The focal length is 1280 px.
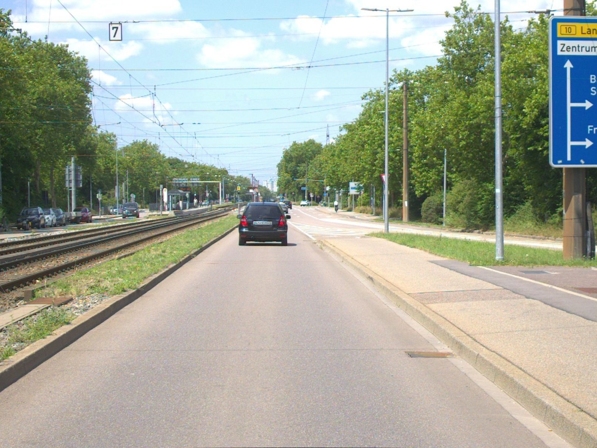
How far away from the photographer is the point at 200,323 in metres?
16.0

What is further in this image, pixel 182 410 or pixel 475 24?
pixel 475 24

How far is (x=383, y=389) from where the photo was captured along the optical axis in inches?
413

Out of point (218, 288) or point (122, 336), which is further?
point (218, 288)

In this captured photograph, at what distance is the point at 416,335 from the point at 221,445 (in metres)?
7.03

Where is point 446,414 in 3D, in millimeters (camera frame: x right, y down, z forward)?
(1062, 1358, 9165)

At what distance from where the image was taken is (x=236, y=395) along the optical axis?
32.8 ft

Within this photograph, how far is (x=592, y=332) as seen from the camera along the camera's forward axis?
13.0m

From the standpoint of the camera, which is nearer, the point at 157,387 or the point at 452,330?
the point at 157,387

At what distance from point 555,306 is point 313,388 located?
252 inches

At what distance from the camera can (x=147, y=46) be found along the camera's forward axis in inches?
1172

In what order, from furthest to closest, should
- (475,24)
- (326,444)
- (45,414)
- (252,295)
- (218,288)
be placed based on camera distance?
(475,24) > (218,288) > (252,295) > (45,414) > (326,444)

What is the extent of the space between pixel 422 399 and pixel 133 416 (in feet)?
7.54

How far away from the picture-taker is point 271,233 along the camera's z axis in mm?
44788

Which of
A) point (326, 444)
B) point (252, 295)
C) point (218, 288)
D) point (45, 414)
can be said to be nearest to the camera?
point (326, 444)

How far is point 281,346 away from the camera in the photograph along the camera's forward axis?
13.5m

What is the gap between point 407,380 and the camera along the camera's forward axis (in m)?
11.0

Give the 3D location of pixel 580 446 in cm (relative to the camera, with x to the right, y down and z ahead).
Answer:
(175, 137, 794)

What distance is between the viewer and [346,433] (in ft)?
27.8

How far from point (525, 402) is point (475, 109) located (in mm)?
65987

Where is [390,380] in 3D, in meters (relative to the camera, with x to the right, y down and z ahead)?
(0.80, 1.34, 11.03)

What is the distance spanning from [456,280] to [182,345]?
30.1 ft

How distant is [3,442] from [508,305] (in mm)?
9647
